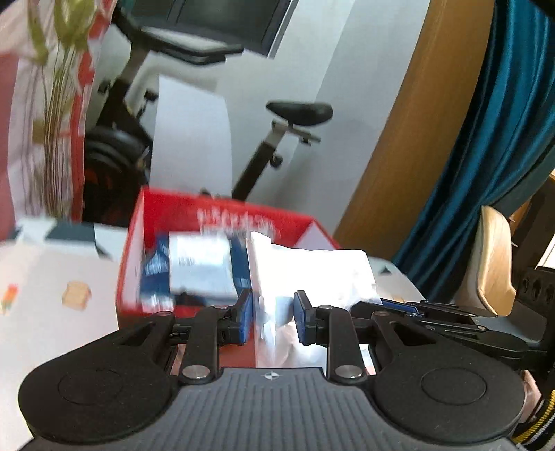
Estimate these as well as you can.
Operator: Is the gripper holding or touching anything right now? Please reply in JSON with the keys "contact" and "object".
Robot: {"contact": true, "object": "crinkled white plastic-like item"}
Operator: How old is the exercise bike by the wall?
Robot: I can't tell the exercise bike's age from a photo.
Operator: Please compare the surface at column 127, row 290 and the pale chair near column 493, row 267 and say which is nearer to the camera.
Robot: When the surface at column 127, row 290 and the pale chair near column 493, row 267 are compared by distance to the camera, the closer is the surface at column 127, row 290.
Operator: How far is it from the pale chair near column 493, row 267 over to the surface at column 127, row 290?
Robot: Going straight from the pale chair near column 493, row 267 to the surface at column 127, row 290 covers 85.1 cm.
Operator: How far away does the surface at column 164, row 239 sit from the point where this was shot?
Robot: The surface at column 164, row 239 is at a depth of 36.3 cm.
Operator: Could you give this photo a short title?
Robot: Robot gripper at a red bin
